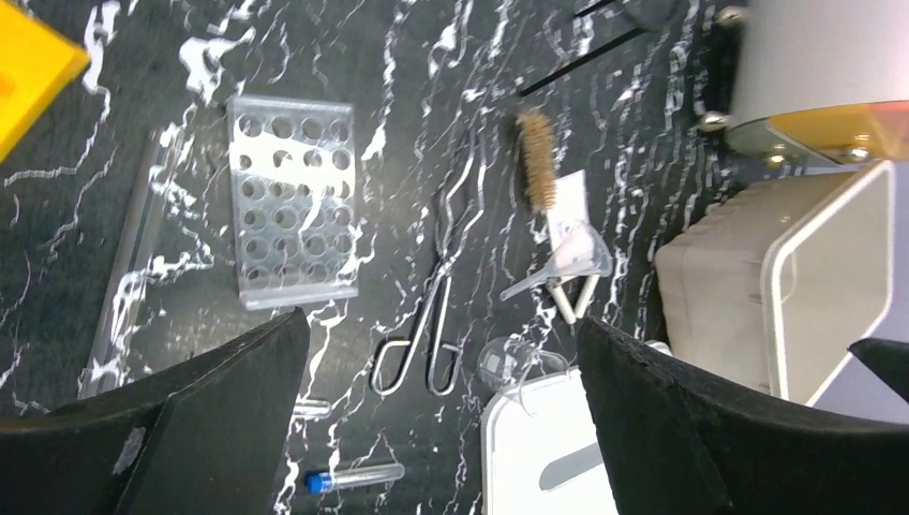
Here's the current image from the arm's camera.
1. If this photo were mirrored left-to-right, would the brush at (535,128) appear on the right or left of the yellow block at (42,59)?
Left
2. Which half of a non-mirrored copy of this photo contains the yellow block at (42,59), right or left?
Left
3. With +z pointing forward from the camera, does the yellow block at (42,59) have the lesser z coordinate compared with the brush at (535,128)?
Yes
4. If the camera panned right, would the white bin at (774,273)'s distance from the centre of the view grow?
No
